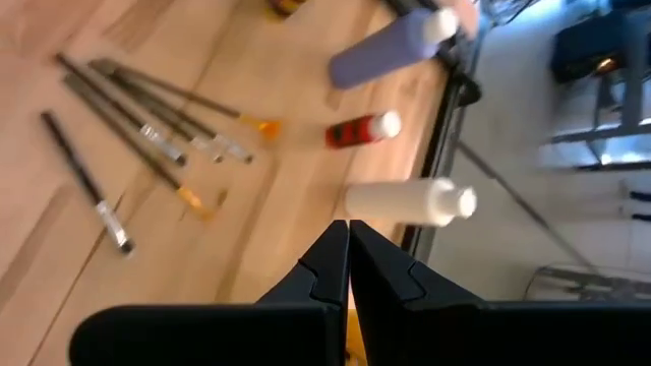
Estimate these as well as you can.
**Width of the red bottle at (361, 130) please. Measure in cm. A rough figure will do. Return JSON.**
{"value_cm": 3}

**Can you estimate how wide the white bottle at (412, 199) actually is? Measure in cm. A rough figure will do. Return JSON.**
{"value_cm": 5}

**Who's closer to the camera, the brushes or the red bottle at (361, 130)? Return JSON.**
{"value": "brushes"}

**How far from the camera would you say the lilac bottle at (392, 49) is? Measure in cm. A rough figure will do. Return JSON.**
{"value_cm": 35}

